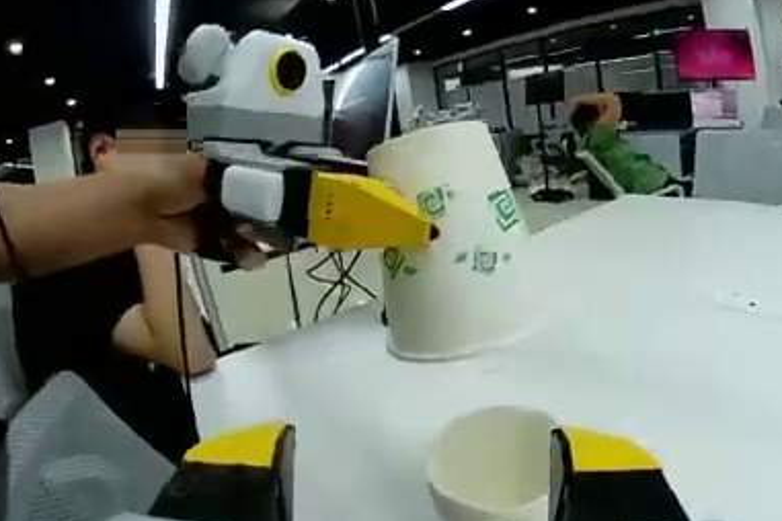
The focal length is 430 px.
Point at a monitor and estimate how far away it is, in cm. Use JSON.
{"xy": [707, 54], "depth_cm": 224.2}
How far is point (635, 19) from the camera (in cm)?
455.1
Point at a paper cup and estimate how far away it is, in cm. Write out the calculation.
Pixel: (460, 294)
Opposite edges: (426, 127), (470, 353)
Size in the image = √((470 - 426)² + (353 - 127)²) = 230 px
Real size ≈ 9.1 cm
Distance = focal length · real size / size in the image = 430 · 9.1 / 230 = 17.0 cm
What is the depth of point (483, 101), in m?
5.581
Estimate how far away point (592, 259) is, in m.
0.728
